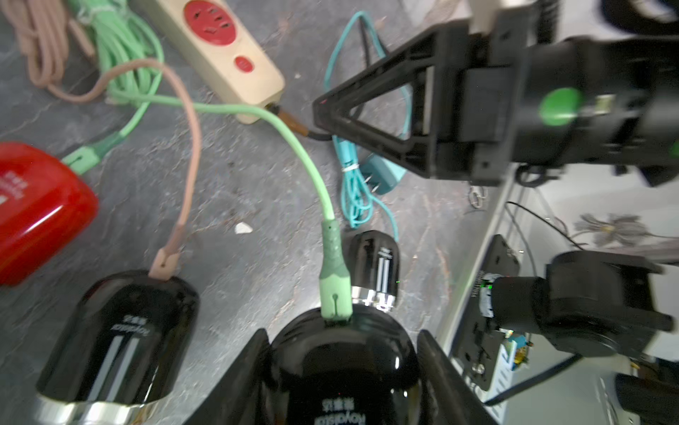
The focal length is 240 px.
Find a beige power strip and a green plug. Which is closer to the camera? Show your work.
Beige power strip: at (201, 25), depth: about 17.8 cm
Green plug: at (333, 279), depth: about 7.9 cm
Compare the depths: 7.9 < 17.8
Closer to the camera: green plug
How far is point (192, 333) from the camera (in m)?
0.146
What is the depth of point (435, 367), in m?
0.067
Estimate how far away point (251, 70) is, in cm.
19.5
